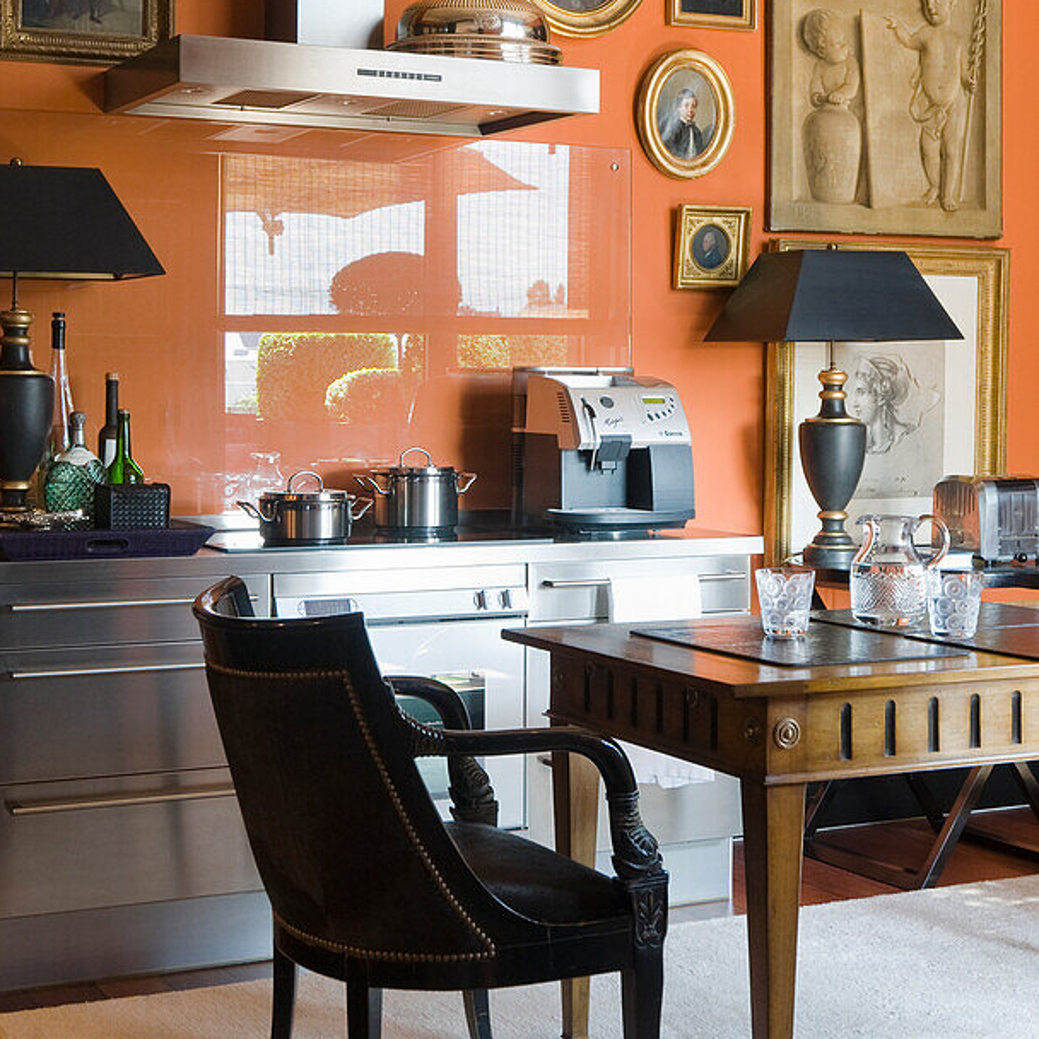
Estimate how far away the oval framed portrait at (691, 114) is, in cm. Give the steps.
Edges: (684, 50), (684, 179)
True span: about 36.7 cm
Span in the image = 179 - 50 = 129 px
Focal length: about 1810 px
Distance = focal length * true span / span in the image = 1810 * 36.7 / 129 = 514.9 cm
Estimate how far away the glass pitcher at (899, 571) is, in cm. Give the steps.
Edges: (895, 515), (895, 627)
True span: about 20.7 cm
Span in the image = 627 - 515 = 112 px
Distance = focal length * true span / span in the image = 1810 * 20.7 / 112 = 334.5 cm
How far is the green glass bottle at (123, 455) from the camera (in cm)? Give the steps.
Edges: (125, 409), (125, 484)
True span: about 17.3 cm
Span in the image = 484 - 409 = 75 px
Distance = focal length * true span / span in the image = 1810 * 17.3 / 75 = 417.5 cm
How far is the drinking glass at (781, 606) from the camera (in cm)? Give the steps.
Edges: (785, 566), (785, 638)
True span: about 12.6 cm
Span in the image = 638 - 566 = 72 px
Distance = focal length * true span / span in the image = 1810 * 12.6 / 72 = 316.8 cm
